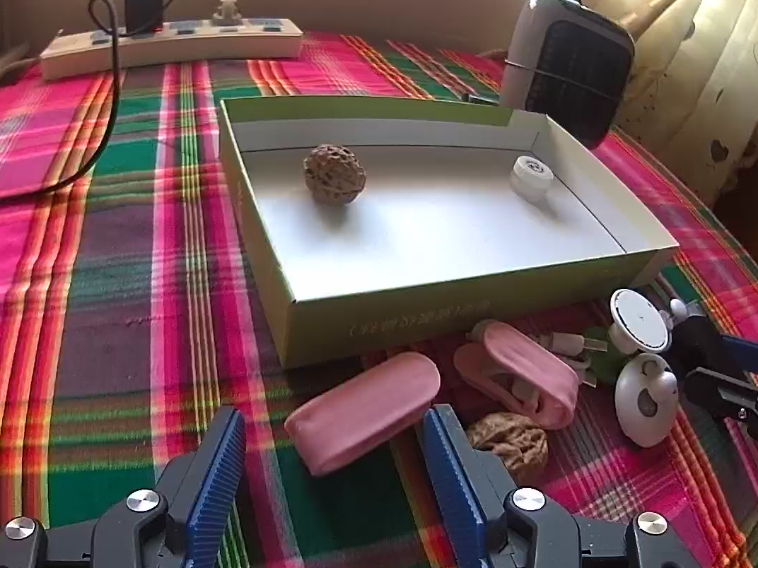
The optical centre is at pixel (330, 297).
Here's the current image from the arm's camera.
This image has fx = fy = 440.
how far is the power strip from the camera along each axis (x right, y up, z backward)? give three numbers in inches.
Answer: (-5.0, 9.4, -12.9)
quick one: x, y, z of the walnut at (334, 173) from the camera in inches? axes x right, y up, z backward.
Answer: (0.0, 2.4, -7.6)
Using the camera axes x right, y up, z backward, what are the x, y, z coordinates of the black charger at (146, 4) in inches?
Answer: (-6.7, 10.8, -11.9)
